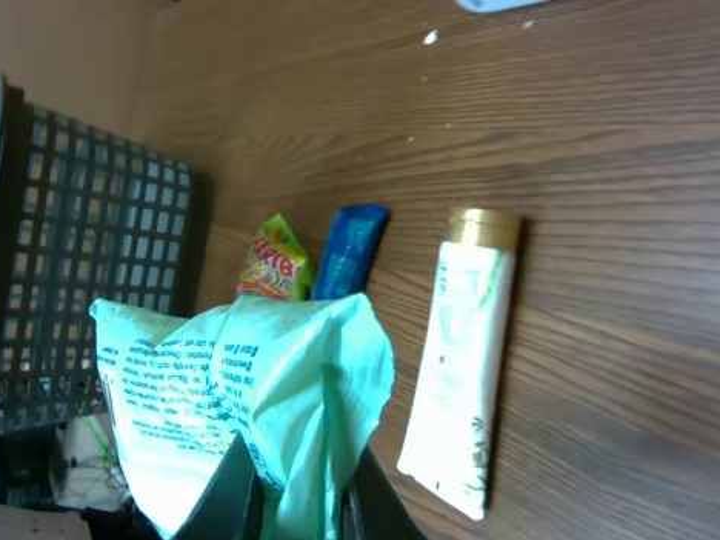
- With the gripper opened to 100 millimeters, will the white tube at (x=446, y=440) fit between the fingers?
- Yes
